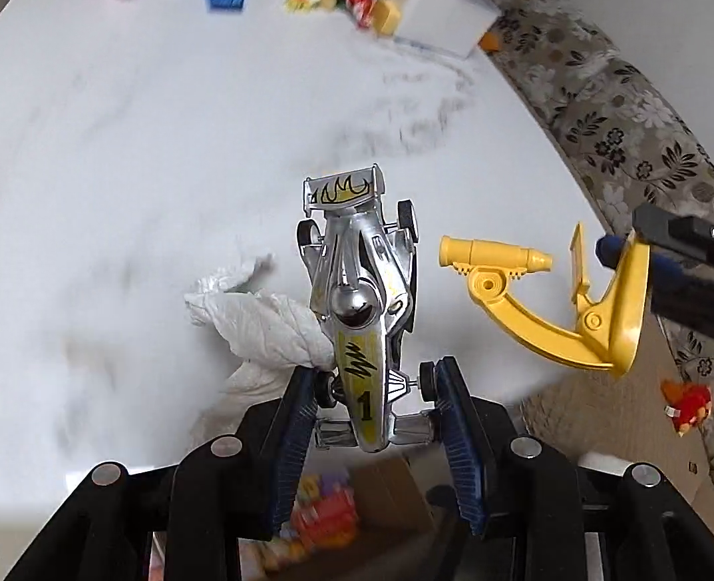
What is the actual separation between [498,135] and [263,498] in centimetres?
54.5

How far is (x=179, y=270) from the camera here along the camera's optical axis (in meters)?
0.249

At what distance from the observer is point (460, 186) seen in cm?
40.9

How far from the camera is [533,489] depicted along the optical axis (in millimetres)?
64

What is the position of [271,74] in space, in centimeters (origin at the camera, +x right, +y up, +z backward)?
(-9.1, 22.1, -37.5)

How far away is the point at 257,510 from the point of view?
65 millimetres

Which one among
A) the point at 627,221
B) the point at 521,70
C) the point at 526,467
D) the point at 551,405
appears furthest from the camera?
the point at 521,70

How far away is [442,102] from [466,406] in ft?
1.588

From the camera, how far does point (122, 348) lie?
8.36 inches

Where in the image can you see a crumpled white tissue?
(263, 320)

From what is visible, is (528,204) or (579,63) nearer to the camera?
(528,204)

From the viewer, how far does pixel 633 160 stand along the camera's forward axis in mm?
1189

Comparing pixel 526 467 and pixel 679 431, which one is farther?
pixel 679 431

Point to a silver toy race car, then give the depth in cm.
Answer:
(359, 300), 9.4 cm

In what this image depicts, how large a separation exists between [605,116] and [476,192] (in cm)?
130.1

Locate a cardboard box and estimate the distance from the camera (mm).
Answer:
(349, 507), 772 mm

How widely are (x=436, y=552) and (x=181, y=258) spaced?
926 millimetres

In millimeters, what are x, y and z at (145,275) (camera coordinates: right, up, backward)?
(-136, 8, -238)

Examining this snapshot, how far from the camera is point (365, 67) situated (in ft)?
1.482

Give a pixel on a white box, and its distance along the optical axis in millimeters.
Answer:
(436, 14), 495 millimeters

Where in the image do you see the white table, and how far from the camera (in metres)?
(110, 140), 0.266 metres

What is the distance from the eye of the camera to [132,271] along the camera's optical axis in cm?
23.5
